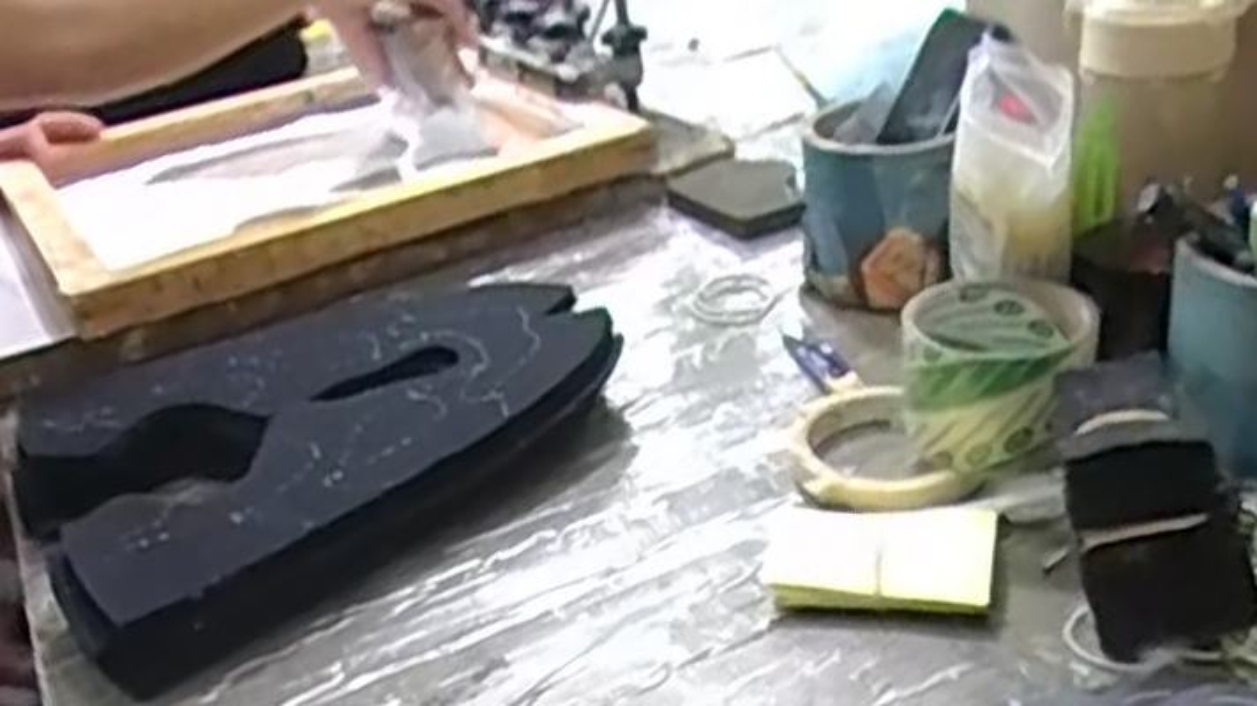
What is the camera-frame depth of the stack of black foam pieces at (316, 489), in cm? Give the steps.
Opposite edges: (69, 628), (606, 311)
True size across the line of sight ≈ 33.6 cm
Size in pixels = √((606 - 69)² + (628 - 311)²) = 624 px
Focal length ≈ 1310 px
Distance = focal length × true size / size in pixels = 1310 × 33.6 / 624 = 70.5 cm
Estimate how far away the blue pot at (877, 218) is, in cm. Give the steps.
Opposite edges: (861, 99), (861, 308)
True size across the line of sight ≈ 12.7 cm
Size in pixels = 308 - 99 = 209 px
Distance = focal length × true size / size in pixels = 1310 × 12.7 / 209 = 79.6 cm
